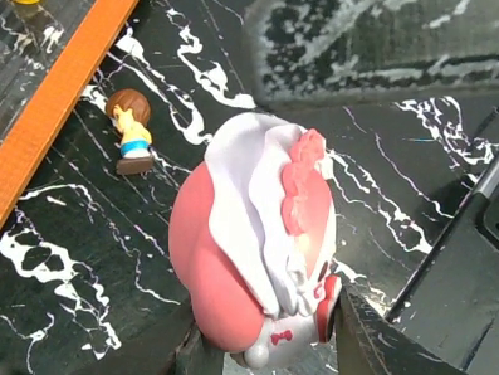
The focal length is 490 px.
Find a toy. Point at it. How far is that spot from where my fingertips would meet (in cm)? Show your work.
Where the fingertips would meet: pixel (284, 295), depth ≈ 14.9 cm
Toy: pixel (254, 217), depth ≈ 9.1 cm
Ahead = object depth - fingertip depth = 9.1 - 14.9 = -5.8 cm
Right of the fingertips ≈ -0.5 cm
Down from the fingertips ≈ -2.2 cm
Straight-line distance = √(ahead² + right² + down²) = √((-5.8)² + (-0.5)² + (-2.2)²) = 6.2 cm
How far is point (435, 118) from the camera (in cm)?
40.9
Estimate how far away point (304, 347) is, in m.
0.12
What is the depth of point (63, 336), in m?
0.26
